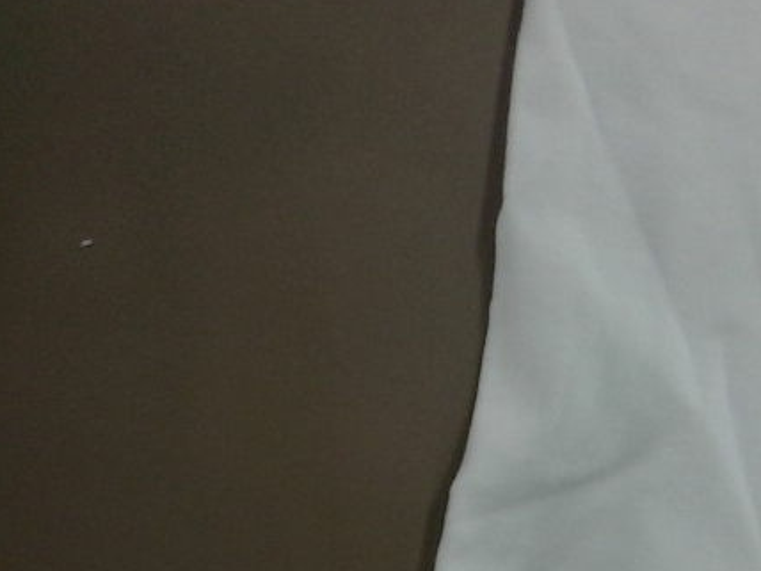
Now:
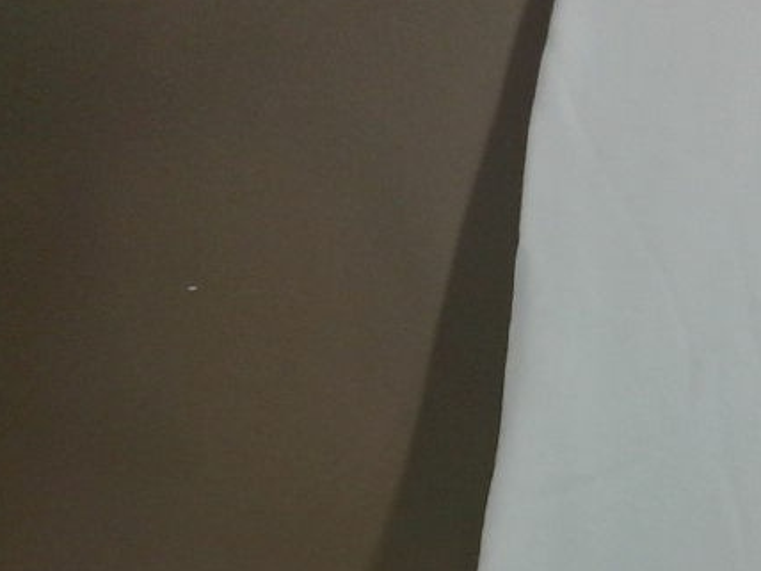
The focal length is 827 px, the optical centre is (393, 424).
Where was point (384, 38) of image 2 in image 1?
out of view
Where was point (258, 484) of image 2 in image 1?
[162, 494]
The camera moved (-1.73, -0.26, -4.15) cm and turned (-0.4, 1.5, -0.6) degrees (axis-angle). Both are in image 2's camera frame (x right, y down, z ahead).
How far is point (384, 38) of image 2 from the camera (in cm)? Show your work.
In image 1: out of view, so can't triangulate
Estimated depth ≈ 21.4 cm
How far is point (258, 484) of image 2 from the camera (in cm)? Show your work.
In image 1: (162, 494)
Lens distortion: small
With the camera's turn undone = (162, 494) rotated by (0.4, -1.5, 0.6) degrees = (138, 486)
Shift in x = 138 - 258 = -120 px
Pixels from centre = 138 - 393 = -255 px
Depth = (focal length · move right - pixels from centre · move ahead) / shift = (827 · (-1.73) - (-255) · (-4.15)) / (-120) = (-1430.71 - 1058.25) / (-120) = -2488.96 / (-120) = 20.7 cm
